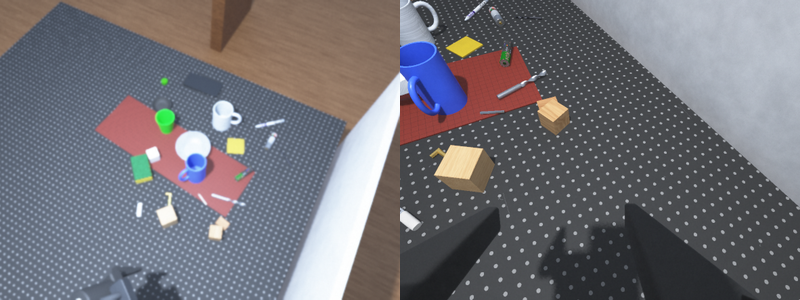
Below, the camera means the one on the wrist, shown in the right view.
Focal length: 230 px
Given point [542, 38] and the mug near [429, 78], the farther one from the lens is point [542, 38].
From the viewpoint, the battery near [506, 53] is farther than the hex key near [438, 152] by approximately 122 mm.
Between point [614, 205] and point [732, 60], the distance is 316 mm.
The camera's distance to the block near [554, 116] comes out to 394 mm.
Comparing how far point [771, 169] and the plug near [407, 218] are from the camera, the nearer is the plug near [407, 218].
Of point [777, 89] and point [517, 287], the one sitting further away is point [777, 89].
